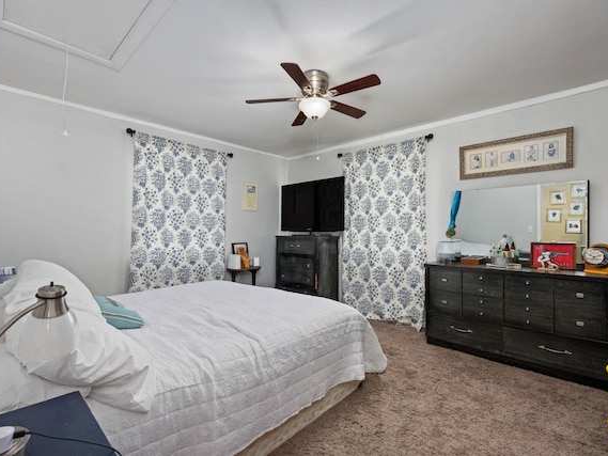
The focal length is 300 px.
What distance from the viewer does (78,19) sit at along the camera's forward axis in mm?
1971

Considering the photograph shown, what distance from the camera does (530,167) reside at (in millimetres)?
3059

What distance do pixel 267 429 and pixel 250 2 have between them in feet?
7.77

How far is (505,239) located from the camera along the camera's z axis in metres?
3.13

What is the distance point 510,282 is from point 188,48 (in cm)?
333

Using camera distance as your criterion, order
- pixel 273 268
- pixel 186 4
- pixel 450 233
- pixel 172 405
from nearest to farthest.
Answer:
pixel 172 405 → pixel 186 4 → pixel 450 233 → pixel 273 268

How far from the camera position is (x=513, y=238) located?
3089 mm

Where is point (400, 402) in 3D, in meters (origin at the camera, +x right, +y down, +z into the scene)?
(0.70, 1.26, 2.18)

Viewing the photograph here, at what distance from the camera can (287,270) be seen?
15.9 ft

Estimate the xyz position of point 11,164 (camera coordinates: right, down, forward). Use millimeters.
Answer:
(-2807, -605, 2960)

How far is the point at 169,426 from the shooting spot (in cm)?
119

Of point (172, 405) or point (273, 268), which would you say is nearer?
point (172, 405)

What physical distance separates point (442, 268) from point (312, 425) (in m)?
2.09

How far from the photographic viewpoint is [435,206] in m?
3.75

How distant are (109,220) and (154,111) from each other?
1.36 metres

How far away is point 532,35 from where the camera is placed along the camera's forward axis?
80.7 inches

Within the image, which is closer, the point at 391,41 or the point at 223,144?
the point at 391,41

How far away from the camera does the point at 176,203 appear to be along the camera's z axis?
4.01 metres

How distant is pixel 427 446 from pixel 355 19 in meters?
2.63

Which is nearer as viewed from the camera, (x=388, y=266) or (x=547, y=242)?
(x=547, y=242)

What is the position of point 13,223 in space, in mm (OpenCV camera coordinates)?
(-2786, -41, 2960)

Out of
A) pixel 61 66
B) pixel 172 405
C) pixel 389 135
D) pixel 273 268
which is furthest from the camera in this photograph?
pixel 273 268

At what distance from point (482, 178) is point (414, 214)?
33.6 inches
